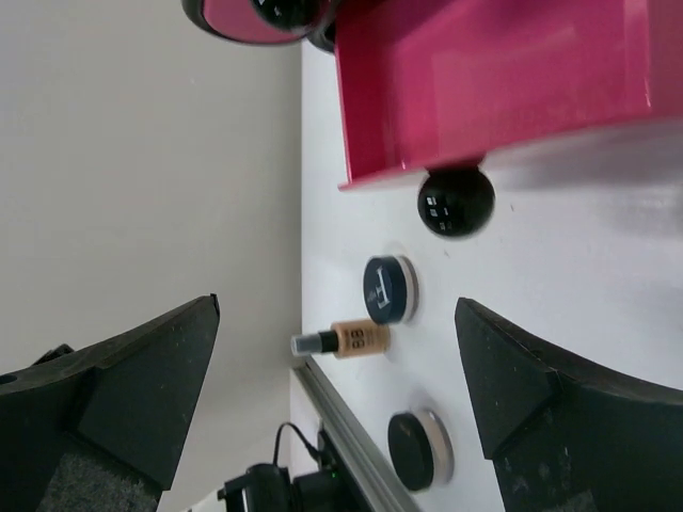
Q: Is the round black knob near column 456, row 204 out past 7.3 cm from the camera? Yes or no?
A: Yes
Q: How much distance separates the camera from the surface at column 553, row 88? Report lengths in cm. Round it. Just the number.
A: 14
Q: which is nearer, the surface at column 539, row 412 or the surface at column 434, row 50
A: surface at column 539, row 412
